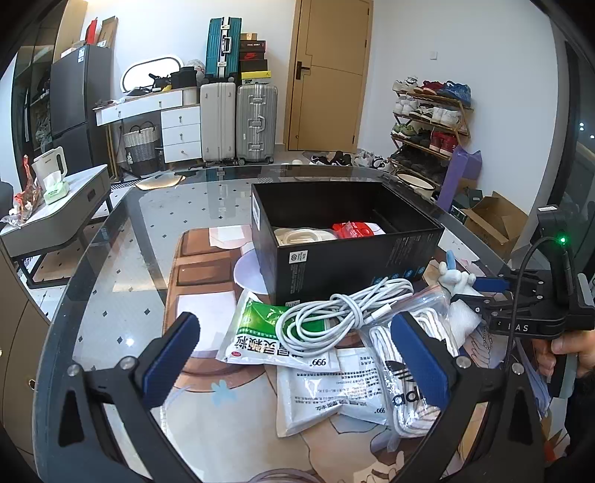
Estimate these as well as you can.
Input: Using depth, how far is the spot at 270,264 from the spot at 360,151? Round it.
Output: The spot at 270,264 and the spot at 360,151 are 2.72 meters apart.
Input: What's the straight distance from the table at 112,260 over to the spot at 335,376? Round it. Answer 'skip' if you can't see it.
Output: Going straight from the table at 112,260 to the spot at 335,376 covers 0.29 meters.
